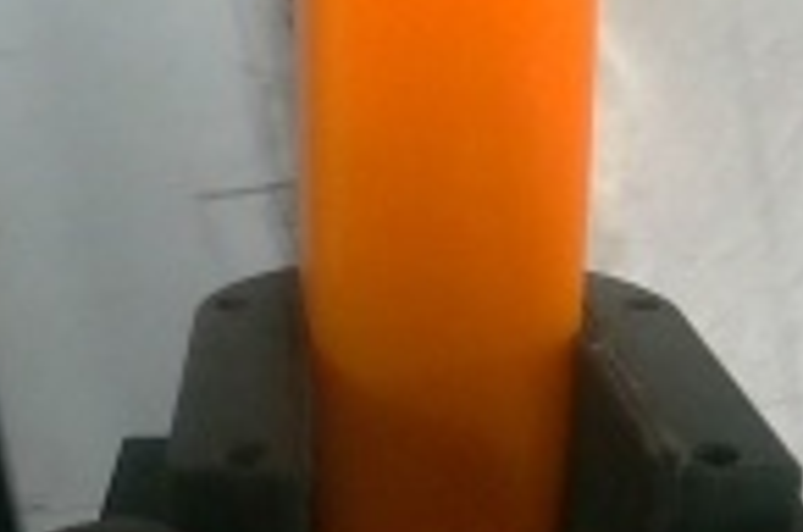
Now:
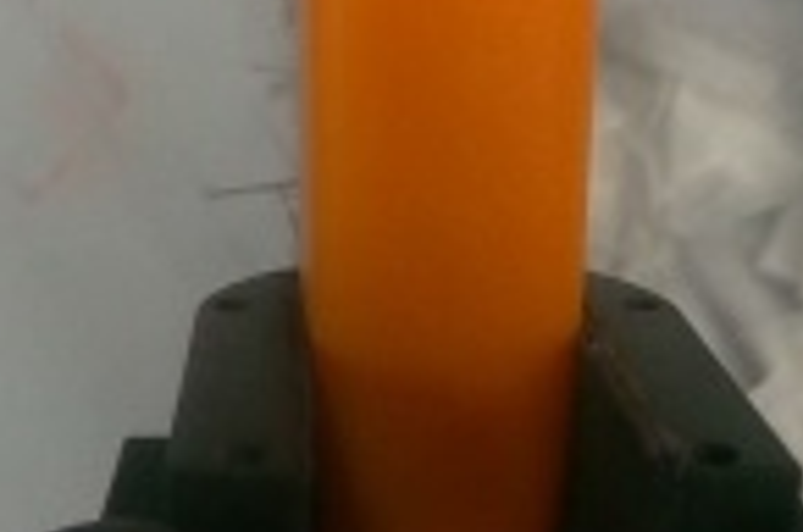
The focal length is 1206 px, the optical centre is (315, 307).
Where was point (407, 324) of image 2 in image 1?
moved
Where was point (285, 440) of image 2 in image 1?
on the gripper
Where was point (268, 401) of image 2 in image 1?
on the gripper
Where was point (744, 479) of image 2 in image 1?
on the gripper
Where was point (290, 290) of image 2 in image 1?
on the gripper
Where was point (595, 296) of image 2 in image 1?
on the gripper
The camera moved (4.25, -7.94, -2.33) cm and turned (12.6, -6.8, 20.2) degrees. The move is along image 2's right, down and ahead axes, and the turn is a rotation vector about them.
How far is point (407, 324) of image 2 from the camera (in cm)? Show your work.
Same point in image 1: it moved, so can't triangulate
Depth ≈ 9.2 cm
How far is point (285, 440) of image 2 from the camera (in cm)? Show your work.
Same point in image 1: it moves with the camera, so can't triangulate
Depth ≈ 8.1 cm
